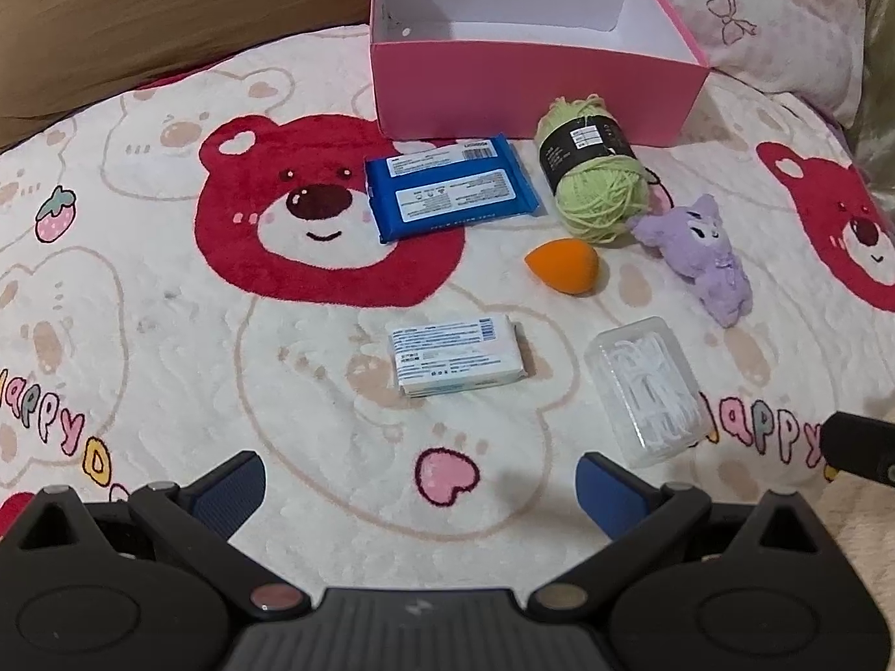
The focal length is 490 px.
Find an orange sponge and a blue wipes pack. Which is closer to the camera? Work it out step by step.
Orange sponge: at (567, 263), depth: about 32.6 cm
Blue wipes pack: at (459, 184), depth: about 36.8 cm
Comparison: 32.6 < 36.8
Answer: orange sponge
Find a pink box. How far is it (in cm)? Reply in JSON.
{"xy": [499, 31], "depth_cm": 47.1}
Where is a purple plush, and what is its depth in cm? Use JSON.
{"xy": [690, 236], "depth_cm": 31.3}
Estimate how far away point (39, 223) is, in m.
0.398
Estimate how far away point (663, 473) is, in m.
0.285
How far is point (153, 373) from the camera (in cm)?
32.3
